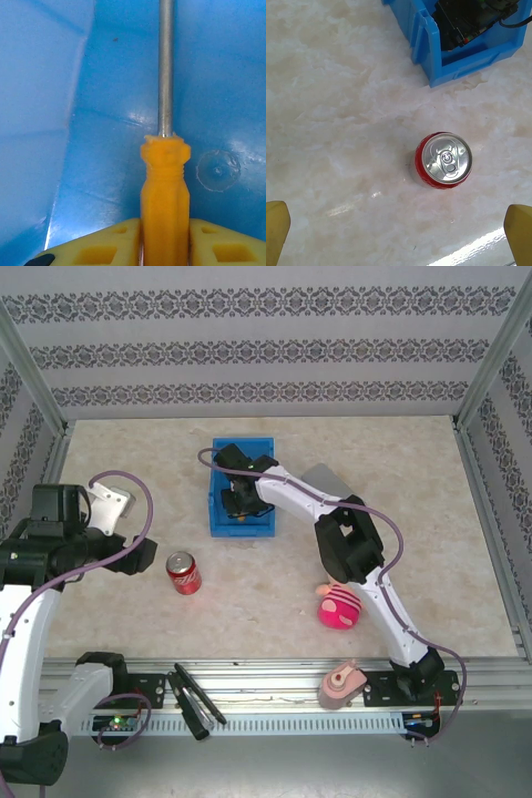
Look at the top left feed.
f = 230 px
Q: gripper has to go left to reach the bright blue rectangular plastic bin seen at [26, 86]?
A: Yes.
